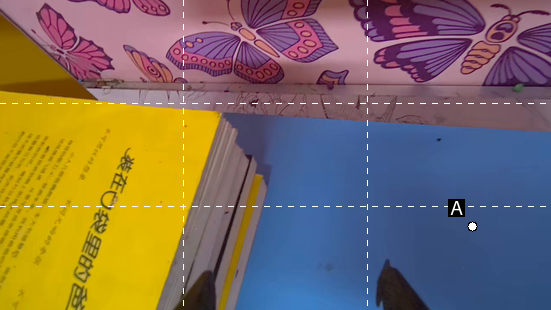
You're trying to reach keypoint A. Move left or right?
Right
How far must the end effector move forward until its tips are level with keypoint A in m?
Approximately 0.071m
